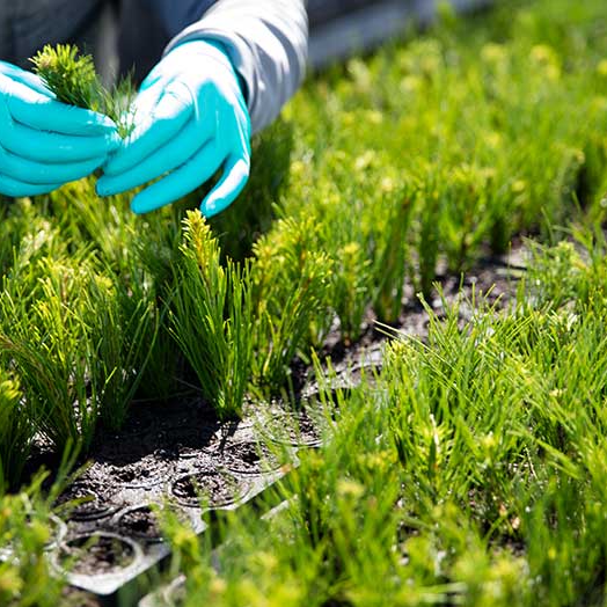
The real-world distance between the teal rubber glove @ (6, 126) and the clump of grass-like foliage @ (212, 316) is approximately 198 millimetres.
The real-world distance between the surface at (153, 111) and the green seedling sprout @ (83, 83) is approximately 64 millimetres.
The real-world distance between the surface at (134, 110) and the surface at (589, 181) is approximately 479 millimetres.
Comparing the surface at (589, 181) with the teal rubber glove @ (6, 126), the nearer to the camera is the teal rubber glove @ (6, 126).
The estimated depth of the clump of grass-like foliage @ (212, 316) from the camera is 1038 millimetres.
